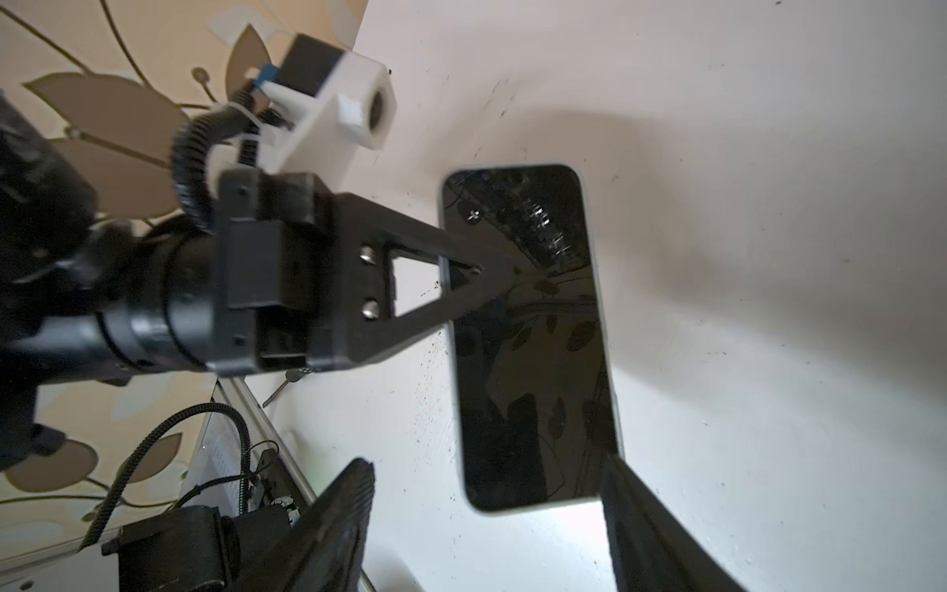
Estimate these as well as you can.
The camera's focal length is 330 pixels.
- forward reach from the fingertips to the phone: 3 in
- the phone side-to-side offset from the jaws: 1 in to the right
